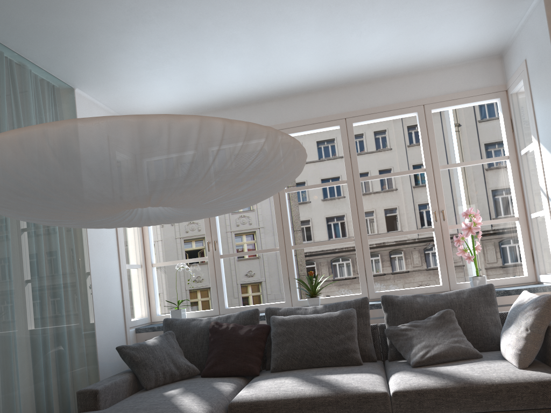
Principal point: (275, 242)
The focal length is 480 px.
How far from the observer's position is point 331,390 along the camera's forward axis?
278 centimetres

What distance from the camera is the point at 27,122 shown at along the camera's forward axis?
318 centimetres

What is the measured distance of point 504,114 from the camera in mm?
4069

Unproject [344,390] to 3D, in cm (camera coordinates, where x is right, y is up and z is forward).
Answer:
(40, -86, 277)

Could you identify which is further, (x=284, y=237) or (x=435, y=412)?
(x=284, y=237)

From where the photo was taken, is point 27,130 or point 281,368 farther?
point 281,368

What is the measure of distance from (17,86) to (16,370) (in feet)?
5.95

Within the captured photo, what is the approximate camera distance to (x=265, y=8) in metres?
2.98

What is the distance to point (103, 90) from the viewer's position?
3.87 meters

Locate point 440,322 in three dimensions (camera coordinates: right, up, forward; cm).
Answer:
(115, -56, 331)

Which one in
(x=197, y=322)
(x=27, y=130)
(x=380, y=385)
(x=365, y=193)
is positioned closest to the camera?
(x=27, y=130)

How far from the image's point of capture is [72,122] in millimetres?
1401

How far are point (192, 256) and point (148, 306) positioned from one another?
198 feet

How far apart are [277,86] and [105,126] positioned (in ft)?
9.94

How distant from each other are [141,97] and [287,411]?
2.88m

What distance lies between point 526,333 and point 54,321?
2964 mm

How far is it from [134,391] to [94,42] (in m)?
2.40

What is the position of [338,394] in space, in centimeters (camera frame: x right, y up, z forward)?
(36, -88, 273)

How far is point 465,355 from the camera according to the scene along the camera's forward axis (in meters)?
3.05

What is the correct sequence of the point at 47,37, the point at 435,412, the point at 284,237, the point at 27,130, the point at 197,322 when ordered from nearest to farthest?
the point at 27,130
the point at 435,412
the point at 47,37
the point at 197,322
the point at 284,237

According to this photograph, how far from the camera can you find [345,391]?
2.75 meters

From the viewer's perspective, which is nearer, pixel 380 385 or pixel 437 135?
pixel 380 385

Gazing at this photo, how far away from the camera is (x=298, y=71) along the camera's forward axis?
395cm
